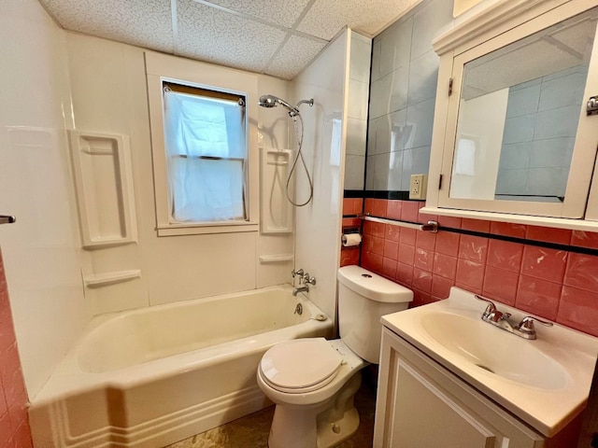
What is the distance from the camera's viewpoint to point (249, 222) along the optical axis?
1998 mm

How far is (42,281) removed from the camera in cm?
113

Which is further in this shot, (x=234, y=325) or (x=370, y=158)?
(x=234, y=325)

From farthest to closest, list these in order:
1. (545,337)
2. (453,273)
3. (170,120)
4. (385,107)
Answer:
1. (170,120)
2. (385,107)
3. (453,273)
4. (545,337)

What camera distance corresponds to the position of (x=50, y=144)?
1241 millimetres

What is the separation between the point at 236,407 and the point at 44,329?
1.02 meters

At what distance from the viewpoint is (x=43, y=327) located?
1.12m

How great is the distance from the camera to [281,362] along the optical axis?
119 cm

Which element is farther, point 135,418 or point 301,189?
point 301,189

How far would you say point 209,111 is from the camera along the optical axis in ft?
5.91

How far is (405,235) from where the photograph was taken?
1339 millimetres

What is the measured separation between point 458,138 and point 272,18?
1099mm

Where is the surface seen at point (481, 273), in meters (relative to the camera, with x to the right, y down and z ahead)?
(0.76, 0.20, 1.02)

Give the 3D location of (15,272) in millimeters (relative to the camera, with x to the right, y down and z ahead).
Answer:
(-1117, 190, 968)

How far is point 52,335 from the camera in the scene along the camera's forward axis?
1.19 metres

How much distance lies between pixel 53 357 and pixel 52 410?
0.79ft

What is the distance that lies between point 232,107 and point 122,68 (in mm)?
682

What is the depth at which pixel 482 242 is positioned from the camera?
3.31 ft

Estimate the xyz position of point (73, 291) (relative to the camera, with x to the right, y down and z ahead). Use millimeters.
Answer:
(-1284, 385, 1398)

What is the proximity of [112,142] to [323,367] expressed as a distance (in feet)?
5.88

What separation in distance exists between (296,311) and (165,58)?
1.99m

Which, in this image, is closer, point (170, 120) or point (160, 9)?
point (160, 9)

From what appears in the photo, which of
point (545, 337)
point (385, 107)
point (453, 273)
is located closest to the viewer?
point (545, 337)
